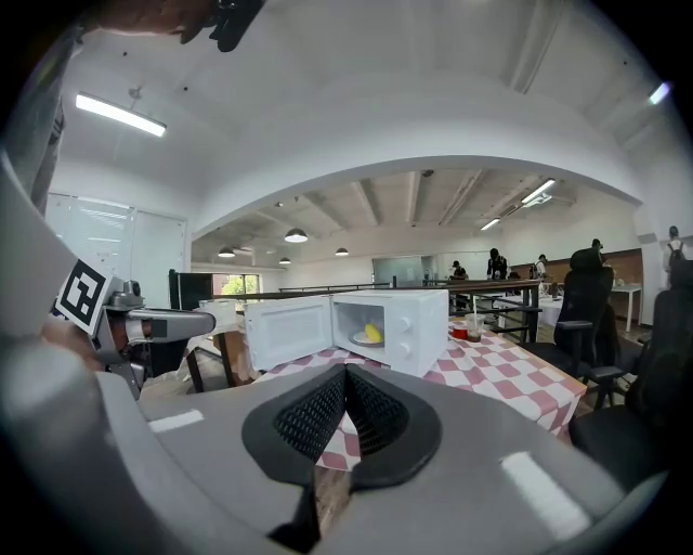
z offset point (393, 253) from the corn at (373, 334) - 15.7 ft
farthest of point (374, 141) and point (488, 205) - point (488, 205)
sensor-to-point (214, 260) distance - 15.0 ft
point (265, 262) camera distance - 17.9 ft
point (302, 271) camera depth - 19.0 ft
